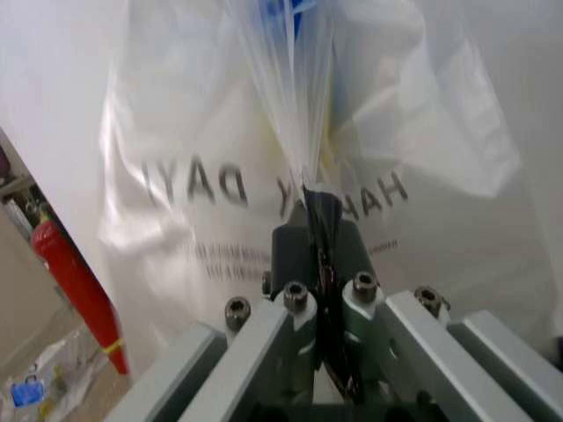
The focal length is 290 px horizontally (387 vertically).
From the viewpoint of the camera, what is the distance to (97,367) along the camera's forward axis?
100.3 cm

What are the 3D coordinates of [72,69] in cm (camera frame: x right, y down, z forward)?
(-38.4, -20.0, 52.6)

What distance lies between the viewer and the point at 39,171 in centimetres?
70.6

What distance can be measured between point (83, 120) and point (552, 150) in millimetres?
749

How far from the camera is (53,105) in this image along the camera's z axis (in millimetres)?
586

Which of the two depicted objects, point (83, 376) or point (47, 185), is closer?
point (47, 185)

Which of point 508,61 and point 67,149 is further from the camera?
point 67,149

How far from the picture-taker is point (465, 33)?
0.982 feet

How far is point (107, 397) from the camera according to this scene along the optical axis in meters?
0.862

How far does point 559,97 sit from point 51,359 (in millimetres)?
1395

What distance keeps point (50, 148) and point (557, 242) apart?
3.041ft

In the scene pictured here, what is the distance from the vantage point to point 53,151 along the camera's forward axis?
0.652 m

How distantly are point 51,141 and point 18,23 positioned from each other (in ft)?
0.606

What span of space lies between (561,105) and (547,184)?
0.069m

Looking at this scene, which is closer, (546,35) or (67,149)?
(546,35)

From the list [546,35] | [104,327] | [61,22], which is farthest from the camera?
[104,327]

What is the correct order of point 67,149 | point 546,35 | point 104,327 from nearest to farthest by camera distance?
point 546,35, point 67,149, point 104,327

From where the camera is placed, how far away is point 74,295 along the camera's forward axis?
83.1 centimetres

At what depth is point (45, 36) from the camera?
20.46 inches

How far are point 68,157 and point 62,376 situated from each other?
705 mm

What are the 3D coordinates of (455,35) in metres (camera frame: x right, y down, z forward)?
(0.190, -0.143, 0.304)

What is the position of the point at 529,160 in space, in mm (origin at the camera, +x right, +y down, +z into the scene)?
(286, -45, 322)

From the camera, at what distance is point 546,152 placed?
1.027 feet
